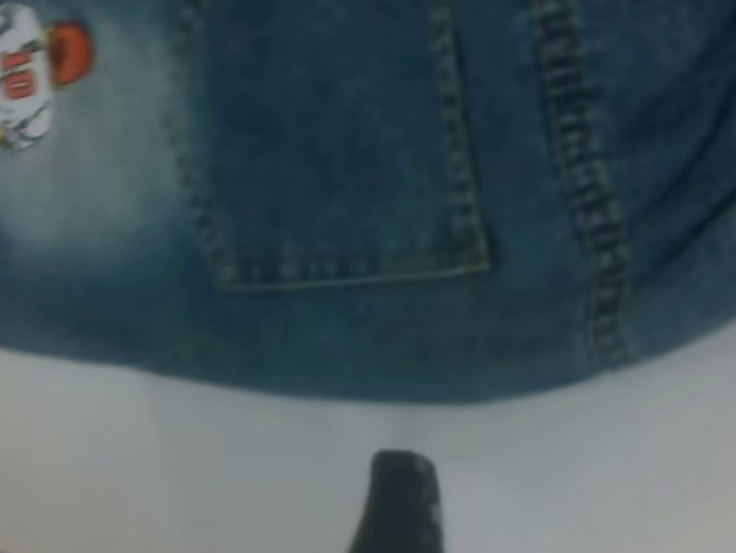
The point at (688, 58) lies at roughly 24.6 centimetres from the camera.
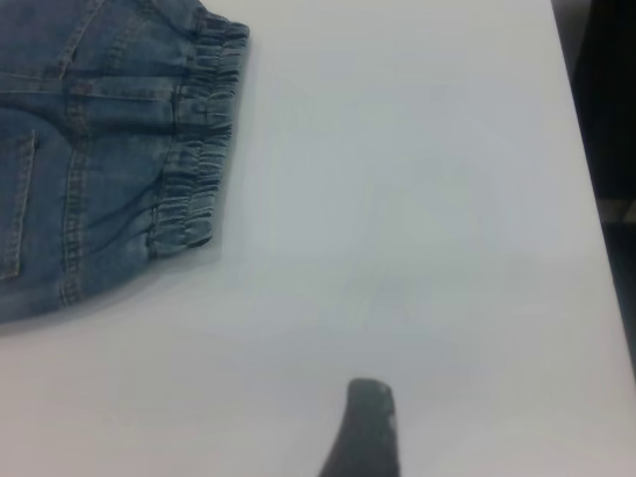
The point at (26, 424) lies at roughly 40.9 centimetres from the camera.
